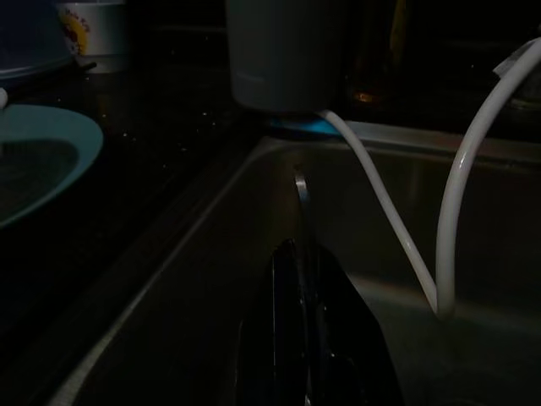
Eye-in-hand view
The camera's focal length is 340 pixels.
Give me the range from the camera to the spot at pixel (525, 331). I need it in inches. about 14.5 inches
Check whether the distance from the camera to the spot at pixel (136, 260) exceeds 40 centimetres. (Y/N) N
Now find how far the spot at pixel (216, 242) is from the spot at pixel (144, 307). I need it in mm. about 83 millimetres
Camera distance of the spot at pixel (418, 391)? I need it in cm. about 33.3 centimetres
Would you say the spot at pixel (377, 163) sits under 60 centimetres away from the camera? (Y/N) Y
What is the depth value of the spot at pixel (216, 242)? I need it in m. about 0.260 metres
